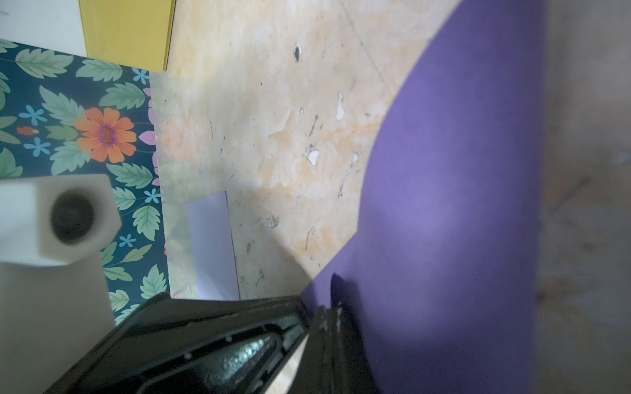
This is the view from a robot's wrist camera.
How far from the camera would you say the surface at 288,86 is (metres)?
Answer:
It's about 0.112 metres away.
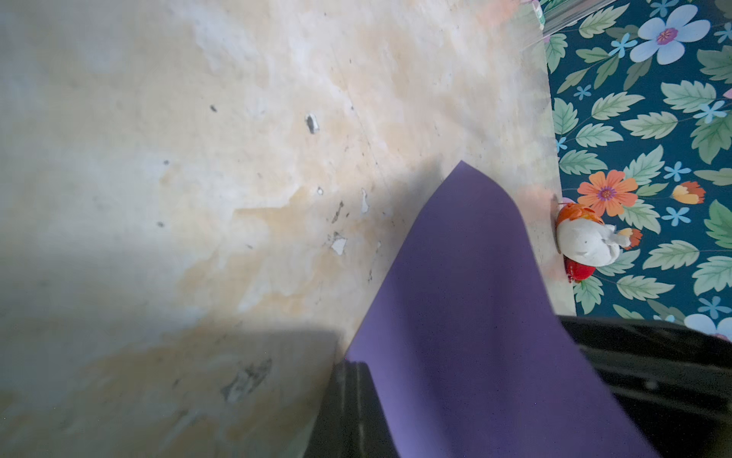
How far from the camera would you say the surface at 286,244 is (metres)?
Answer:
It's about 0.088 metres away.
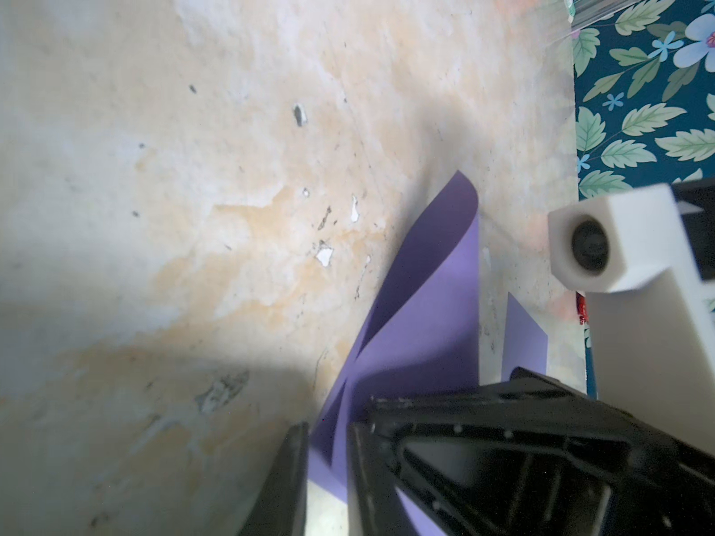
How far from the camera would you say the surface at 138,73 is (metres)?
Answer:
It's about 0.070 metres away.
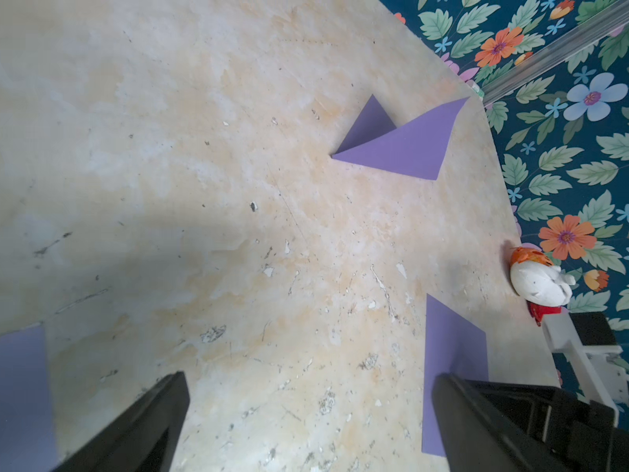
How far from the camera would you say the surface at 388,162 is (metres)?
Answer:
It's about 0.309 metres away.
